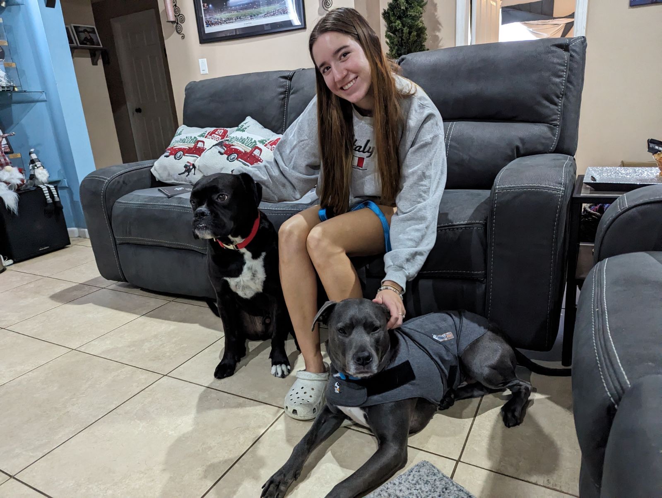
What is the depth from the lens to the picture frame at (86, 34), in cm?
477.3
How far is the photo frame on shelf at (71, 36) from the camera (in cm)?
459.8
